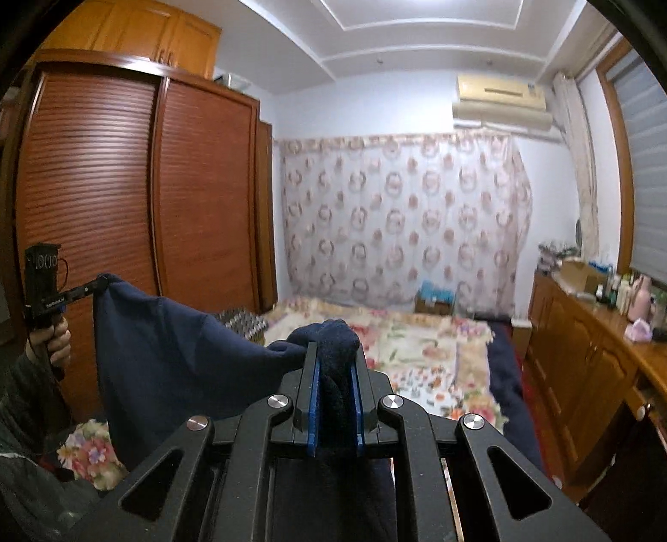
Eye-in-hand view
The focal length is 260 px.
Which is the closer of the two, the surface at x=378, y=192 or the wooden wardrobe at x=143, y=205? -> The wooden wardrobe at x=143, y=205.
Estimate how far the bed at x=421, y=346 lies from the wooden wardrobe at x=143, y=205 in the physical scene. -> 1.50 m.
If I'm looking through this camera, how far away is the bed at x=421, y=346? -> 1.30 m.
So how far away from us is the surface at x=500, y=383 in this picture? -> 0.92 m.
How far does the camera sit from the surface at x=374, y=167? -> 2.23 m.
